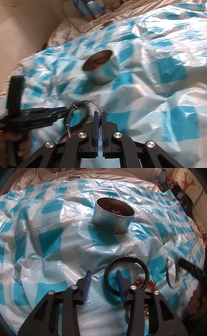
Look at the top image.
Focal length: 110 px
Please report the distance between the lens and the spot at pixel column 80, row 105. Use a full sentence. In camera coordinates, the spot at pixel column 80, row 105 has a depth of 236 millimeters.
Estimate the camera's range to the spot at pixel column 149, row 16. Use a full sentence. The distance between the lens and the spot at pixel column 149, row 16 is 386 millimeters.
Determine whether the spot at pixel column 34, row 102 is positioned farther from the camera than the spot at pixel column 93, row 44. Nope.
